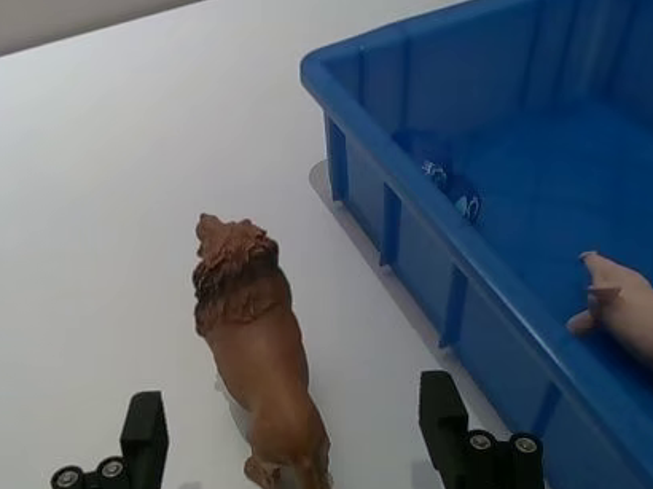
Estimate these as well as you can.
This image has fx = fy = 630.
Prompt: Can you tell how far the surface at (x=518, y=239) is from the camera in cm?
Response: 28.1 cm, roughly.

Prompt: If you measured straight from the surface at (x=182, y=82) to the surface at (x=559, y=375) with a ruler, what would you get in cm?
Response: 30.1 cm or so.

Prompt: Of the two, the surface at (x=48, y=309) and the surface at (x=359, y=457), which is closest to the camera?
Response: The surface at (x=359, y=457) is nearer the lens.

